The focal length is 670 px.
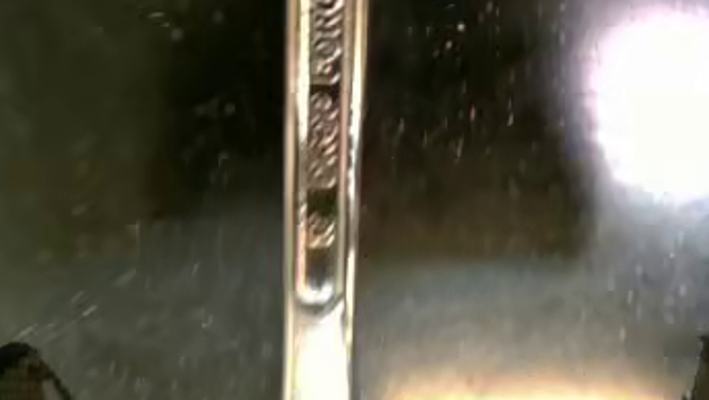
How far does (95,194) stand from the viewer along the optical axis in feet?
0.41

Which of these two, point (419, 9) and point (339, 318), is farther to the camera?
point (339, 318)

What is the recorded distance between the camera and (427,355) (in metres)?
0.13

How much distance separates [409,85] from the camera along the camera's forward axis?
0.11 meters

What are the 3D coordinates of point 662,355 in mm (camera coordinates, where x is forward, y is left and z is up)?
(131, -59, -30)

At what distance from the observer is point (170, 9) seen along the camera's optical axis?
0.11m

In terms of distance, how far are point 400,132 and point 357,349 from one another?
0.04 m

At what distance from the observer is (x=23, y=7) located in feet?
0.36

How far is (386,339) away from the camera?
13.2 cm

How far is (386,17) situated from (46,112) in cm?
6.3

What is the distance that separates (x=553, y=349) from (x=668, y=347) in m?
0.02

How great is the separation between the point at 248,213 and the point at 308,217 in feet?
0.04

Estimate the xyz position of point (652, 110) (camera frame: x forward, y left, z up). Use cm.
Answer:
(11.2, -5.0, 1.5)

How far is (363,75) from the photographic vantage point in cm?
11.2

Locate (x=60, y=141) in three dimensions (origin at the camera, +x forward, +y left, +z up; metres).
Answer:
(0.119, 0.053, 0.011)

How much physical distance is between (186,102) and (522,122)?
0.06 m

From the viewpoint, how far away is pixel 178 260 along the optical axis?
0.420ft

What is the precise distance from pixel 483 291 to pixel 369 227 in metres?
0.03

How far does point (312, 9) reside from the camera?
0.11 metres
